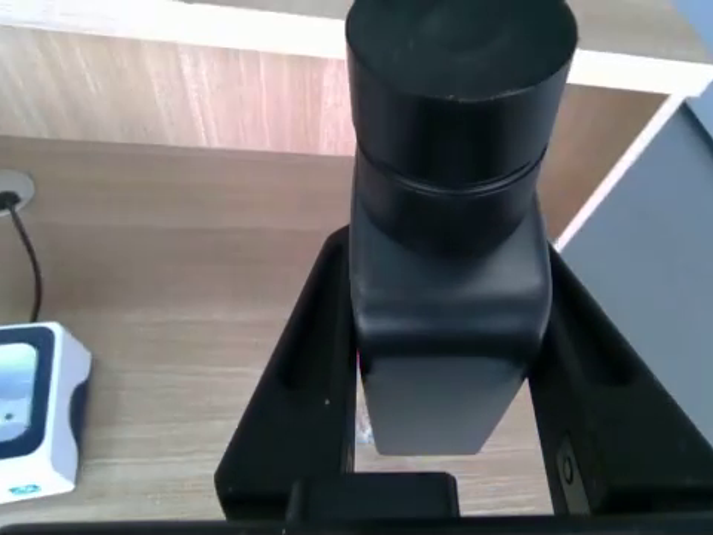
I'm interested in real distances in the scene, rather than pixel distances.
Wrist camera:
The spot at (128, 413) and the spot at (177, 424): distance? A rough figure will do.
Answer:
about 4 cm
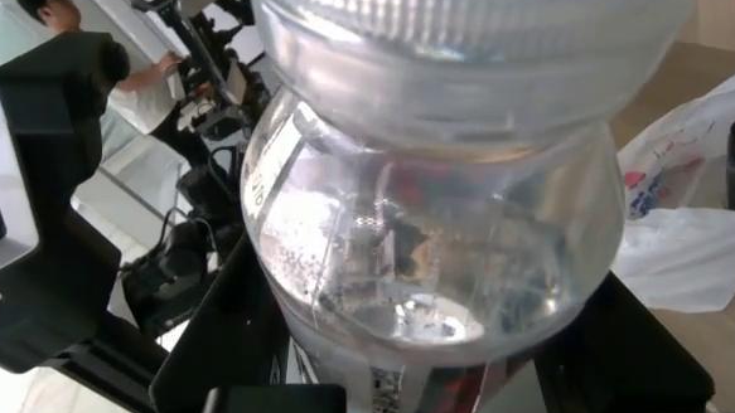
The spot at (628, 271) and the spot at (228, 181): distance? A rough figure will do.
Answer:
about 52 cm
